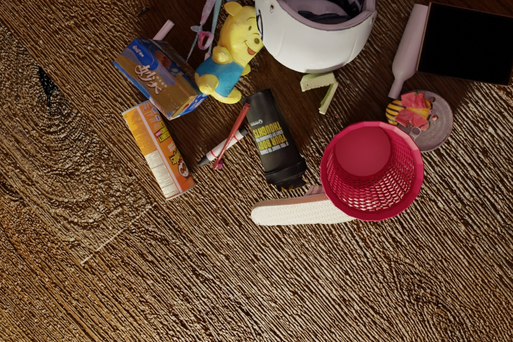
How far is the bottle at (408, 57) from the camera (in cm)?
108.4
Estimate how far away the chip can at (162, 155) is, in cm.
115.7
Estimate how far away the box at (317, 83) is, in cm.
104.6
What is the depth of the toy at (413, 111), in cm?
106.4
